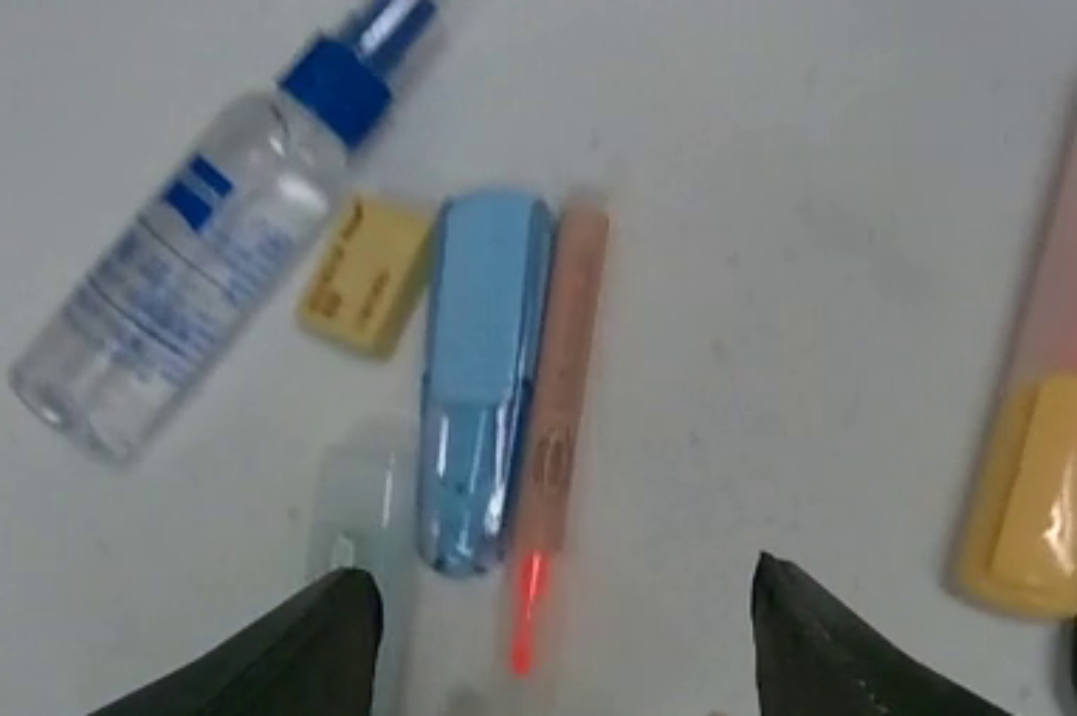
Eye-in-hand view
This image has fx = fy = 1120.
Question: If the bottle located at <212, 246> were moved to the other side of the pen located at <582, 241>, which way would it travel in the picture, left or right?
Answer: right

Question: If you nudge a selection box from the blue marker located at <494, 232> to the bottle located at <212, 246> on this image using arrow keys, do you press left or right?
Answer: left

